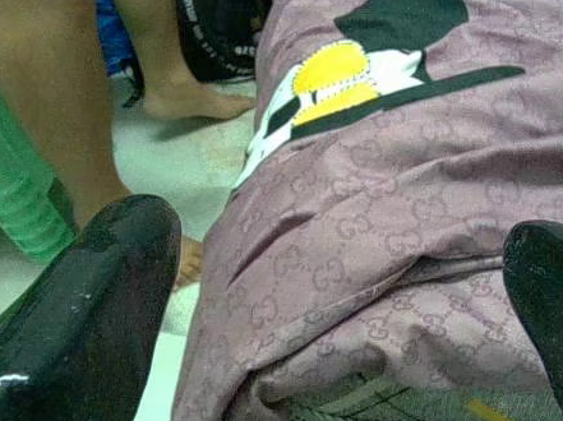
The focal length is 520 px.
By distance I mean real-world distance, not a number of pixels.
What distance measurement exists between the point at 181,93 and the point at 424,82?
0.726m

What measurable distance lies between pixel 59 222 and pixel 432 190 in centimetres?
81.1

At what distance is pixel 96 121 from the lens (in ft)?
2.219

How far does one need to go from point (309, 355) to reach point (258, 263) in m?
0.054

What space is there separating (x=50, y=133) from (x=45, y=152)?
0.036 m

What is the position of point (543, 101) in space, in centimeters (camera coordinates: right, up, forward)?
(13.1, 5.5, 25.1)

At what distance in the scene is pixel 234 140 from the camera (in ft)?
3.504

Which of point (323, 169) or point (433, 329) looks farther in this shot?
point (323, 169)

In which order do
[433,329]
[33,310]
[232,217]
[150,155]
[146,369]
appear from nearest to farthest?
[33,310], [146,369], [433,329], [232,217], [150,155]

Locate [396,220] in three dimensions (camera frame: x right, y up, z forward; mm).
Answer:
(53, -4, 237)

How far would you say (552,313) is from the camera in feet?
0.274

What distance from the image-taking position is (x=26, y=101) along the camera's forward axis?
610 millimetres

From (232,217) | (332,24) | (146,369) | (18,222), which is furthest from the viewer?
(18,222)

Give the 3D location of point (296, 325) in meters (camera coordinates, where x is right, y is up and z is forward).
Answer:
(0.007, -0.052, 0.233)

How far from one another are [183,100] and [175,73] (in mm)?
53

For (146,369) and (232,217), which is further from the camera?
(232,217)

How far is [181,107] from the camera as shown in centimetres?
102.7

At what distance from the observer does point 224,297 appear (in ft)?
0.902

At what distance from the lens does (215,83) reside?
1.237m

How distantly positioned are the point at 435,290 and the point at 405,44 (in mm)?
247

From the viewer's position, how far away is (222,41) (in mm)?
1184

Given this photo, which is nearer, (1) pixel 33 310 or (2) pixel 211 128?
(1) pixel 33 310

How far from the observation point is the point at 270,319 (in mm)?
243
